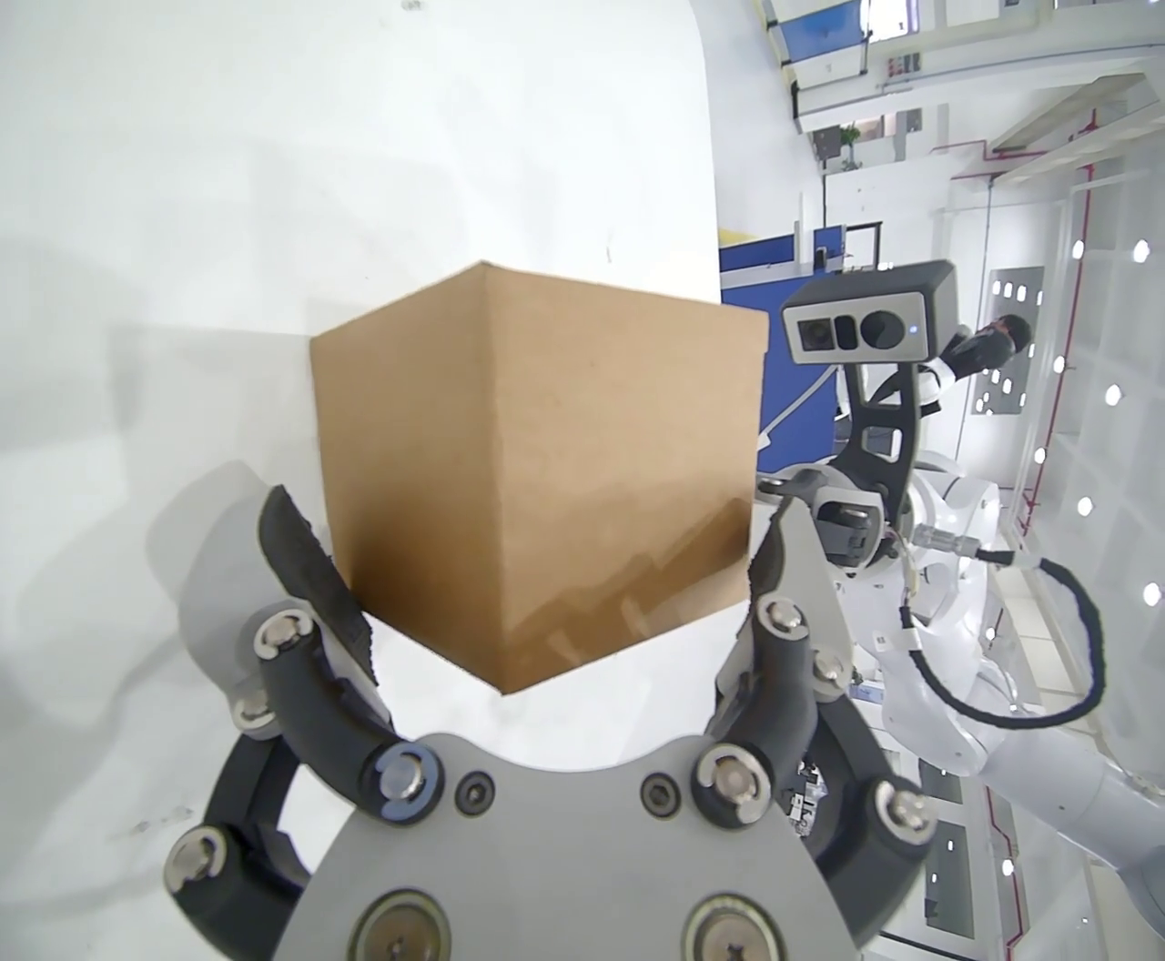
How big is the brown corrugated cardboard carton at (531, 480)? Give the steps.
Actual span: about 12.6 cm
Edge pixels: (322, 463), (751, 499)
Span in the image = sqrt((751 - 322)^2 + (499 - 463)^2) = 431 px
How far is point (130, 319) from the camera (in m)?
0.089
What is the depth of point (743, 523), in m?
0.130
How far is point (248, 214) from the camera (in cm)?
10.7
